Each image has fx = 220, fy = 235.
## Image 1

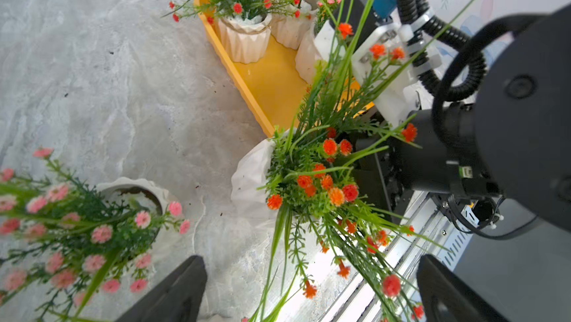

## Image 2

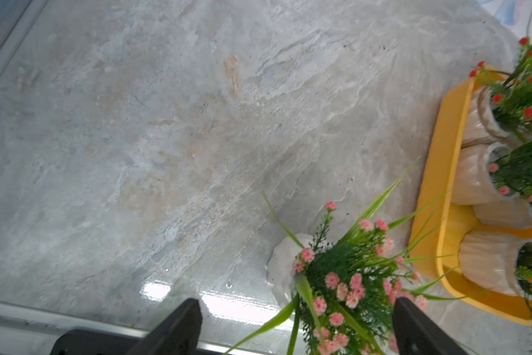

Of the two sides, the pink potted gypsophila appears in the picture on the right.
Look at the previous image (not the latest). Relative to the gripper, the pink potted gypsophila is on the left.
